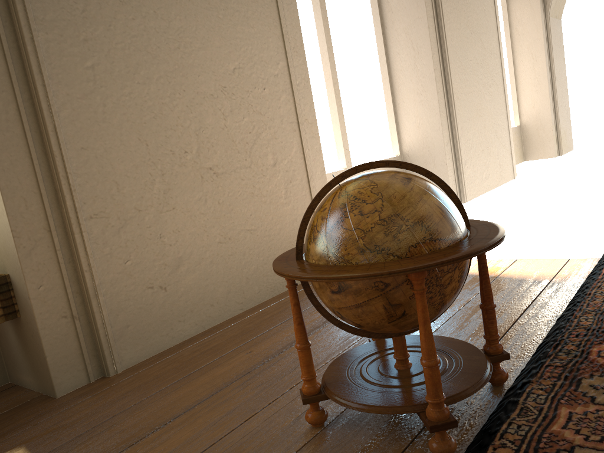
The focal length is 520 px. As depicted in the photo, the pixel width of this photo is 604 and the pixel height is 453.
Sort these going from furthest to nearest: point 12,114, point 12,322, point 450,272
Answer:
point 12,322, point 12,114, point 450,272

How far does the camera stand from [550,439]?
2486mm

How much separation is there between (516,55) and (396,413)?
16051 mm

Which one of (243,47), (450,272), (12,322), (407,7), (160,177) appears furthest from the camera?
(407,7)

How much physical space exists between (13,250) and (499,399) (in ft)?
11.7

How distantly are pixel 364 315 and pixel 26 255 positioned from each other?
2.79 meters

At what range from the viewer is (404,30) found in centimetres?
983

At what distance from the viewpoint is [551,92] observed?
1589 cm

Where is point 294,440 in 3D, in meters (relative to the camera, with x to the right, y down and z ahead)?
(-0.04, 1.14, 2.93)

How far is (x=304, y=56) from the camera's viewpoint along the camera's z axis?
6722 mm

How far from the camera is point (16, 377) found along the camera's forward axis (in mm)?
4617

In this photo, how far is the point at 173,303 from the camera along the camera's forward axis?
4.93 m

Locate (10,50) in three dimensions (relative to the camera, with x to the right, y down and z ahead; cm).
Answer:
(-222, -142, 398)

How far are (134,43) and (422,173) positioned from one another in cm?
315

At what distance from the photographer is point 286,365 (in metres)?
3.97

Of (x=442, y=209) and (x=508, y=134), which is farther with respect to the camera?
(x=508, y=134)

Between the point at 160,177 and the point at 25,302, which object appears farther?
the point at 160,177

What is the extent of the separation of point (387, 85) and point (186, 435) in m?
8.50

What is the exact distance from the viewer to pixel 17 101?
3997 mm

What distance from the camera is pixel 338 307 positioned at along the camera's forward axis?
2.74 m

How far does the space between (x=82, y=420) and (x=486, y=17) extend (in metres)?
11.5

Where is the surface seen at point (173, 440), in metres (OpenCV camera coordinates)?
(-0.78, 1.23, 3.16)

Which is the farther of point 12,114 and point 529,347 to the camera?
point 12,114
